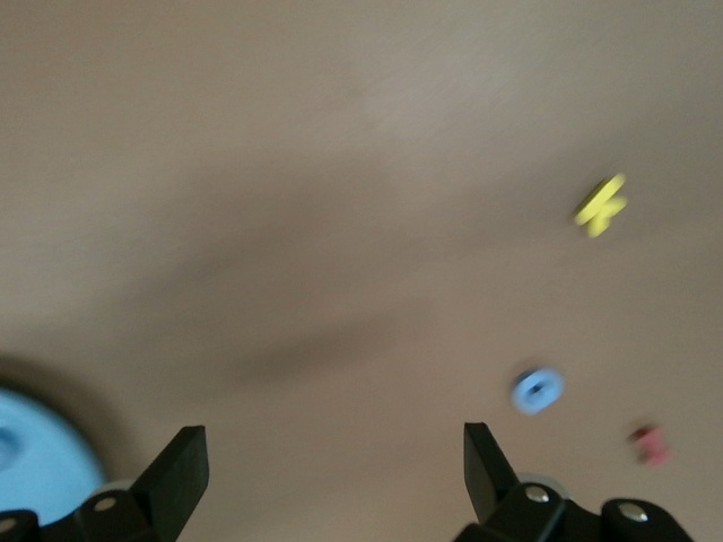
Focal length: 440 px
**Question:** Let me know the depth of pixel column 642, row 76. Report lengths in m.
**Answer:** 0.27 meters

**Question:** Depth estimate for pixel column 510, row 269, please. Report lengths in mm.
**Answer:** 304 millimeters

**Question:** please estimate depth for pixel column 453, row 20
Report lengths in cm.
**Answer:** 26 centimeters

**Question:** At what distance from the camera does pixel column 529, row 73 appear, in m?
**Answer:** 0.27 meters

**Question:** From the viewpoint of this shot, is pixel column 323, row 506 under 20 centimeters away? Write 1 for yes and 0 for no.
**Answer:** 0

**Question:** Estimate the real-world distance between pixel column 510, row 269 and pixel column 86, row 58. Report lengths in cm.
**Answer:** 30 centimeters

